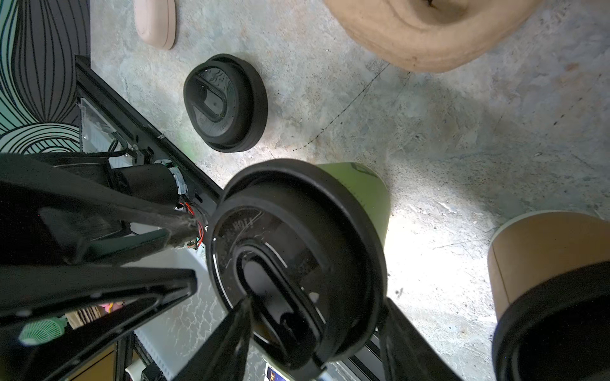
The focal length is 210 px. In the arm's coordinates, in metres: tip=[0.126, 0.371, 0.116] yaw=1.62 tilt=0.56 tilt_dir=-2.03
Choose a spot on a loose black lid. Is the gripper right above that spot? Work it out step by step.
Loose black lid: pixel (224, 102)
Where the gripper would land: (311, 310)
Error right in the picture: about -0.133 m
Error up in the picture: about 0.101 m
Picture right, in the arm's axes = (cos(yaw), sin(yaw)) = (cos(1.62), sin(1.62)) = (-0.049, 0.999)
Picture up, in the arm's axes = (-sin(yaw), cos(yaw)) = (-0.999, -0.049)
Move = error right * picture right + error up * picture up = -0.133 * (-0.049, 0.999) + 0.101 * (-0.999, -0.049) = (-0.094, -0.138) m
New position = tip + move = (0.126, 0.371) + (-0.094, -0.138) = (0.032, 0.233) m
Distance to move = sqrt((-0.094)^2 + (-0.138)^2) = 0.167 m
Lined up (within 0.02 m)? 0.167 >= 0.02, so no
